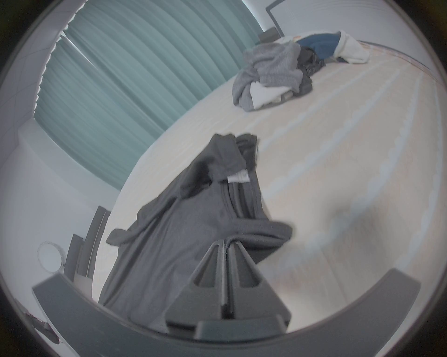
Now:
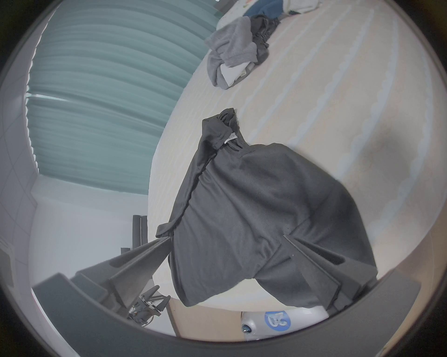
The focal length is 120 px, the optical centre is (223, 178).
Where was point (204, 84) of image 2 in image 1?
[222, 101]
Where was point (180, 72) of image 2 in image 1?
[201, 84]
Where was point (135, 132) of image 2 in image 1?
[135, 124]
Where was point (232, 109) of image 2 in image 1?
[254, 137]
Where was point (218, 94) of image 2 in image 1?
[237, 113]
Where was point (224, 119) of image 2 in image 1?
[241, 146]
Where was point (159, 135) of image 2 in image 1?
[156, 136]
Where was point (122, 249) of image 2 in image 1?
[74, 235]
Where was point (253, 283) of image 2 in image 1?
out of view
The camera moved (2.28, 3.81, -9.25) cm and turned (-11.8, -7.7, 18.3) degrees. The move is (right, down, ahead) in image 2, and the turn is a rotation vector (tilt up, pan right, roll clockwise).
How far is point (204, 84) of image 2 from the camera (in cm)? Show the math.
Match in image 1: (222, 101)
Lens distortion: too large to triangulate
Depth by eye ≈ 50.9 cm
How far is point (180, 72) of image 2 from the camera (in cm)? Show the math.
Match in image 1: (201, 84)
Lens distortion: too large to triangulate
Depth by eye ≈ 103.1 cm
